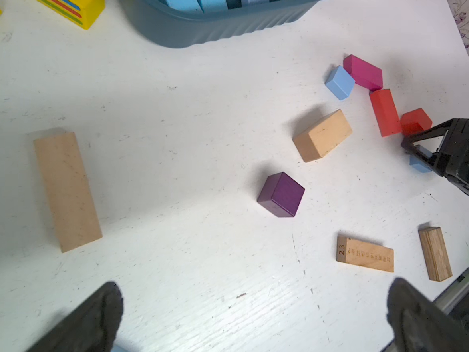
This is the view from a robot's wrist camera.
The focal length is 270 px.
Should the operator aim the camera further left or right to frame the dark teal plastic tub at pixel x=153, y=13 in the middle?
Left

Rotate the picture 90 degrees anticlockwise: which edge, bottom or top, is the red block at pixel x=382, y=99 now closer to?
Top

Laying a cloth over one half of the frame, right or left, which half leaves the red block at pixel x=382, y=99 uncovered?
Left

